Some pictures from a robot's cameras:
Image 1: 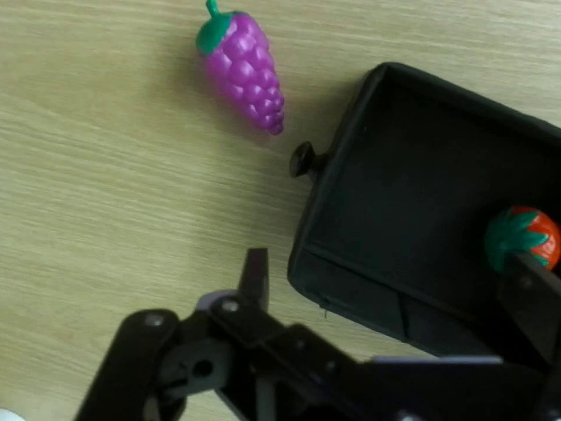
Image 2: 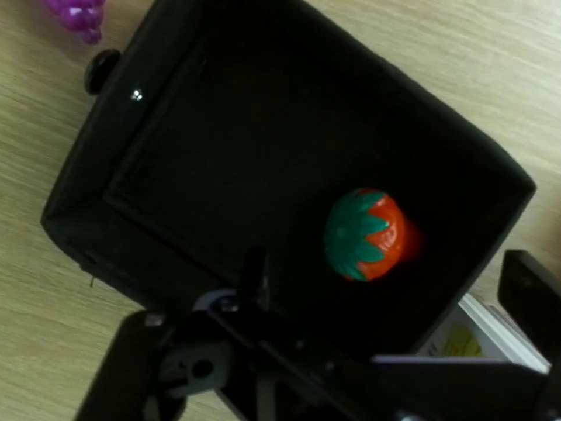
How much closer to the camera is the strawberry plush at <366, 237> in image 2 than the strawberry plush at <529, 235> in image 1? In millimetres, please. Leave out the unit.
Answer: 43
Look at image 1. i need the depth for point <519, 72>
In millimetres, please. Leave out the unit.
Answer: 262
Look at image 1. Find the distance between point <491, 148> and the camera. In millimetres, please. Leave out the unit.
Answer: 272
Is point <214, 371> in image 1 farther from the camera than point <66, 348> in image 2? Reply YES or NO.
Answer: NO.
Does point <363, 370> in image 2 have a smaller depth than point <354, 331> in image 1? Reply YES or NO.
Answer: YES.
